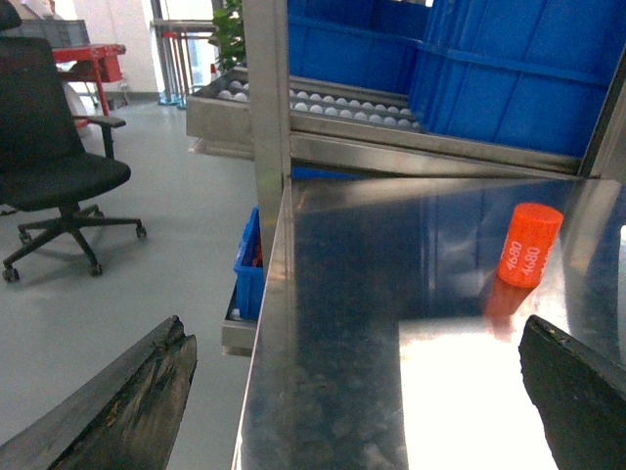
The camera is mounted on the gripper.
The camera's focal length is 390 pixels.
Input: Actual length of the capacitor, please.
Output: About 9.3 cm
